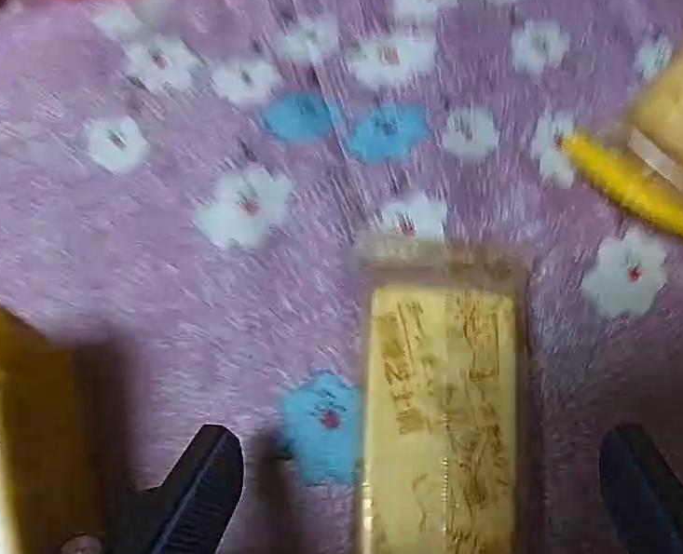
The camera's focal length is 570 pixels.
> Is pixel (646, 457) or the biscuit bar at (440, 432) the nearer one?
pixel (646, 457)
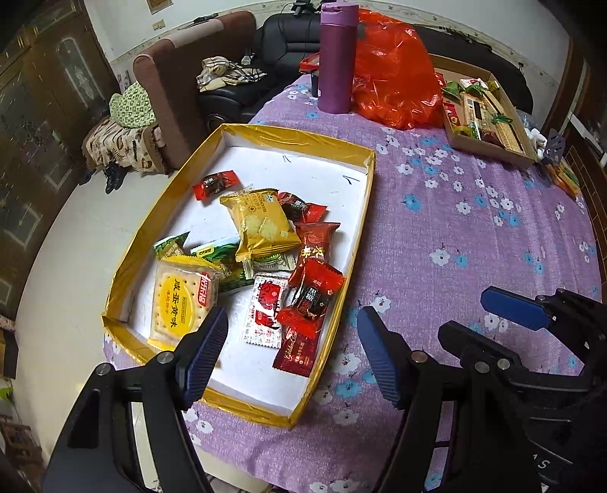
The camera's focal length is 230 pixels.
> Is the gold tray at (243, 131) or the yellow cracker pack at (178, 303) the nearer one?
yellow cracker pack
